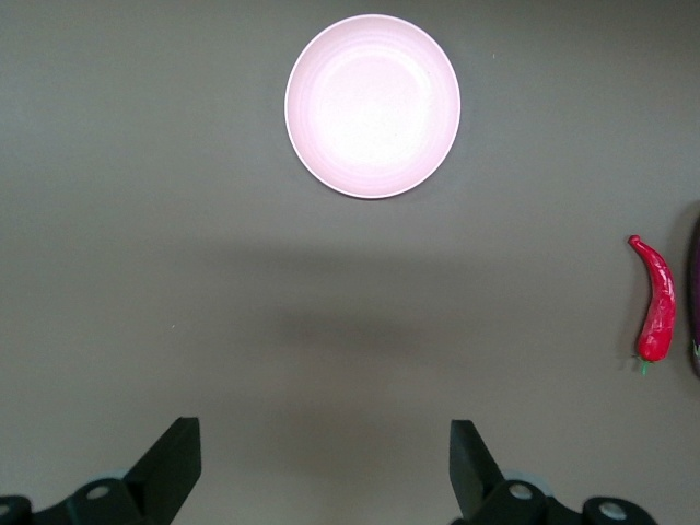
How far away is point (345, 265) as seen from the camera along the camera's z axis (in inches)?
21.01

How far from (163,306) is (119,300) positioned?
58 millimetres

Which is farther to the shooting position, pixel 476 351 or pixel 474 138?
pixel 476 351

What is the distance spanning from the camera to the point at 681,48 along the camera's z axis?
478mm

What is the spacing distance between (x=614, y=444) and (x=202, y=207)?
630mm

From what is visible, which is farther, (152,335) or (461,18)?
(152,335)

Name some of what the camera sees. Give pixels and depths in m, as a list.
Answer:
- chili [653, 302]: 0.527 m
- pink plate [372, 107]: 0.491 m

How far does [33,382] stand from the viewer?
0.575 m

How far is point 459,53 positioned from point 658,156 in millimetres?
268

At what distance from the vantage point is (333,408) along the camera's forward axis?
0.572 meters

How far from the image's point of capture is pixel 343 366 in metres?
0.560

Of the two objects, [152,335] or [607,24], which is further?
[152,335]

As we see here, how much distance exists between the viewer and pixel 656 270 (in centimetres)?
51.8

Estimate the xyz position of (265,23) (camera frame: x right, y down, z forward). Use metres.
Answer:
(-0.101, -0.279, 0.482)

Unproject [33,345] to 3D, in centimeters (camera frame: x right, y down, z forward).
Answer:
(-43.0, 10.5, 56.5)

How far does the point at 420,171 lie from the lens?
49.7 cm

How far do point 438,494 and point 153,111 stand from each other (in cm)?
62.8

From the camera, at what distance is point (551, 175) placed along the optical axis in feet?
1.664
